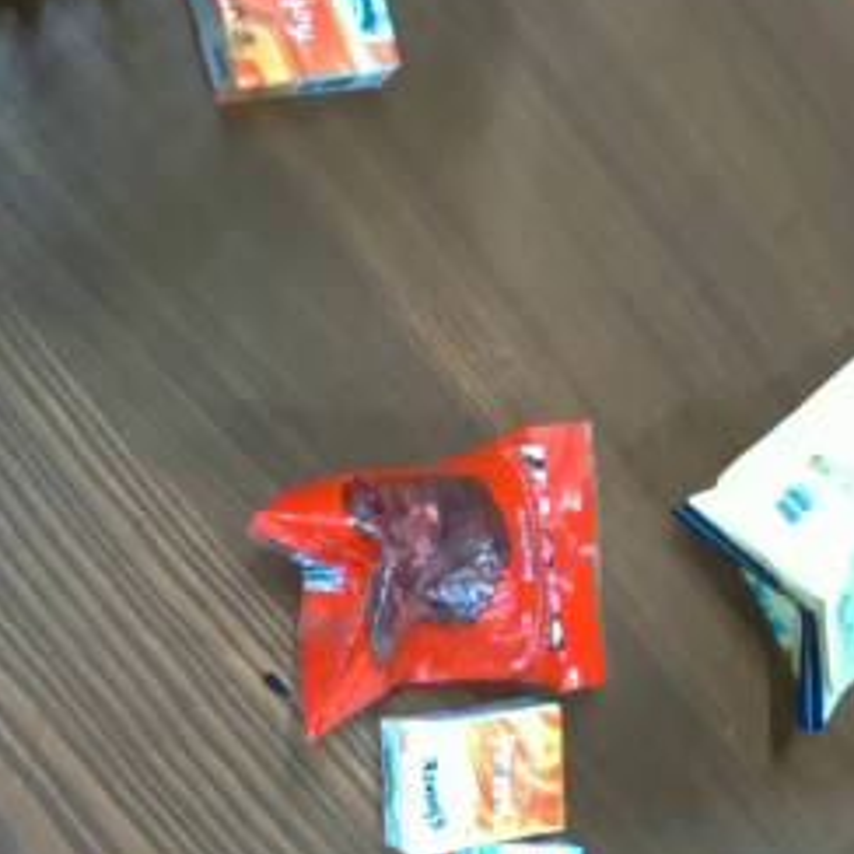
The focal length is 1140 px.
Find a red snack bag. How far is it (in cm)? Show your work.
Position in the image: (449, 554)
Edge pixels: (419, 469), (457, 679)
Span in the image = √((457 - 419)² + (679 - 469)²) = 213 px
Real span ≈ 8.4 cm
Depth = focal length × real span / span in the image = 1140 × 8.4 / 213 = 45.0 cm
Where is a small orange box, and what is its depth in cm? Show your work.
Position in the image: (288, 1)
Edge pixels: (197, 26), (385, 10)
Span in the image = √((385 - 197)² + (26 - 10)²) = 189 px
Real span ≈ 7.5 cm
Depth = focal length × real span / span in the image = 1140 × 7.5 / 189 = 45.2 cm
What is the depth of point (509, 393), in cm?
50.3
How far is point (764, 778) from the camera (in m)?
0.557
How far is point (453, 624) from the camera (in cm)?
43.4
